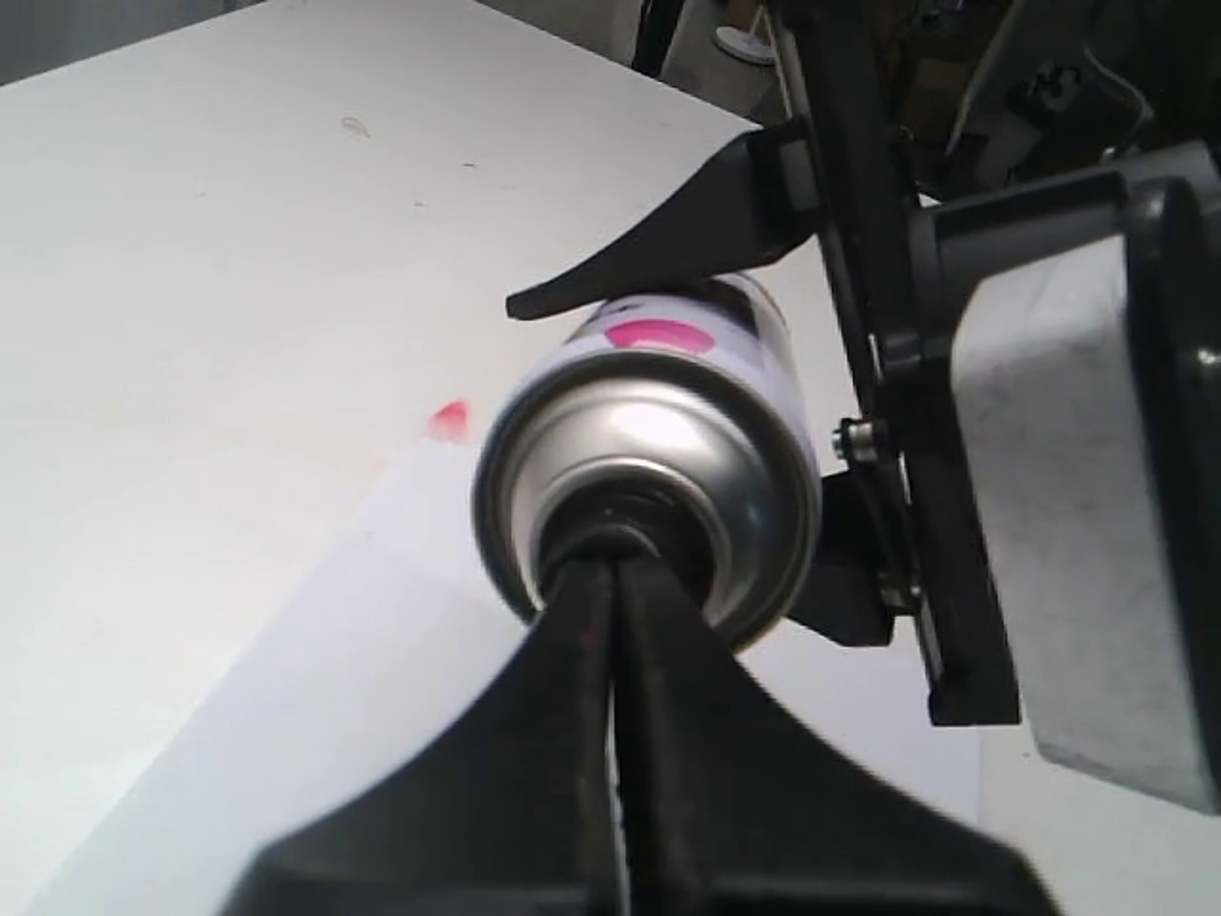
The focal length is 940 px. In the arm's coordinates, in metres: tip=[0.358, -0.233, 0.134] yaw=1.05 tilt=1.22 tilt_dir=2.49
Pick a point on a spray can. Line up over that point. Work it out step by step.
Spray can: pixel (649, 476)
Where the gripper would land: below the picture
Error right in the picture ≈ 0.003 m
Error up in the picture ≈ 0.027 m
Picture right, in the arm's axes = (cos(yaw), sin(yaw)) = (cos(1.05), sin(1.05)) = (0.498, 0.867)
Picture up, in the arm's axes = (-sin(yaw), cos(yaw)) = (-0.867, 0.498)
Move = error right × picture right + error up × picture up = 0.003 × (0.498, 0.867) + 0.027 × (-0.867, 0.498) = (-0.022, 0.016) m
Target = tip + move = (0.358, -0.233) + (-0.022, 0.016) = (0.336, -0.217) m
Length of the move = √((-0.022)² + 0.016²) = 0.027 m
Lined up before the move (within 0.02 m)? 0.027 ≥ 0.02, so no
